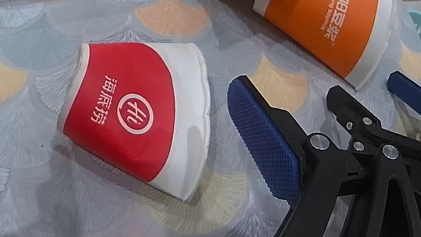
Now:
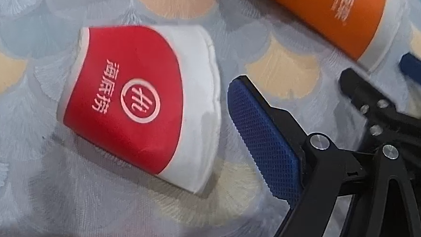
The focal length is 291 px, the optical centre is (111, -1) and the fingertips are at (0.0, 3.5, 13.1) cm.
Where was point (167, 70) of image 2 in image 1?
[161, 85]
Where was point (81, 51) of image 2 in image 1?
[81, 66]
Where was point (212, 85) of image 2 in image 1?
[203, 100]
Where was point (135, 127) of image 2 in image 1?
[130, 138]
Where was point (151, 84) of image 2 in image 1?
[145, 98]
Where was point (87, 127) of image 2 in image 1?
[84, 137]
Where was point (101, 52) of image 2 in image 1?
[100, 68]
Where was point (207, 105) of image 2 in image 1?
[197, 120]
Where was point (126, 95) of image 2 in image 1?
[122, 108]
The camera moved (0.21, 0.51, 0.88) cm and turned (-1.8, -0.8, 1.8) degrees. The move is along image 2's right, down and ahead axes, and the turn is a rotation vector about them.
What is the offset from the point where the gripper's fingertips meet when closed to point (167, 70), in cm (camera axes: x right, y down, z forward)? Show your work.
Match in image 1: (161, 85)
Lens distortion: small
Without the rotation = (161, 85) rotated by (1.8, 0.8, -1.8) degrees = (167, 74)
Disparity in y = 74 - 70 = 4 px, too small to triangulate
Depth: about 13.7 cm
Right of the camera: about 2.7 cm
Down from the camera: about 3.5 cm
From the fingertips = (right, down, depth) - fingertips = (2.7, 3.5, 13.7) - (0.0, 3.5, 13.1) = (2.7, 0.0, 0.6) cm
Would closing now pinch that exact spot? maybe
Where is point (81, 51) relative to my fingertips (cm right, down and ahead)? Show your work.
Match in image 1: (81, 66)
Lens distortion: small
Without the rotation = (81, 66) rotated by (1.8, 0.8, -1.8) degrees = (87, 57)
Disparity in x = 87 - 81 = 6 px, too small to triangulate
Depth: about 12.2 cm
Right of the camera = (x - centre x) * depth / focal length = (81 - 111) * 12.2 / 291 = -1.3 cm
Down from the camera = (y - centre y) * depth / focal length = (51 - (-1)) * 12.2 / 291 = 2.2 cm
From the fingertips = (right, down, depth) - fingertips = (-1.3, 2.2, 12.2) - (0.0, 3.5, 13.1) = (-1.3, -1.3, -0.9) cm
Would closing now pinch that exact spot? maybe
